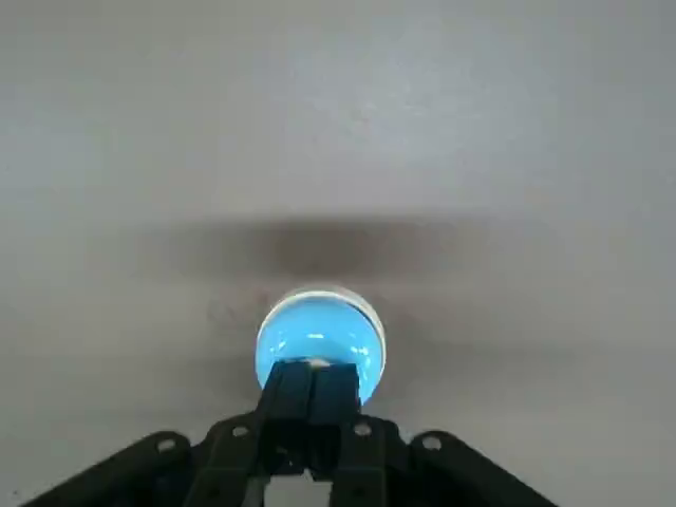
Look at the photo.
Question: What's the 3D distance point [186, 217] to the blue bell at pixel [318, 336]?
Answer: about 88mm

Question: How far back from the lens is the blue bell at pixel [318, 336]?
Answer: about 176mm

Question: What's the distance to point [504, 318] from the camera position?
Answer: about 201mm

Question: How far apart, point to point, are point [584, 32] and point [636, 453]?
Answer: about 209mm

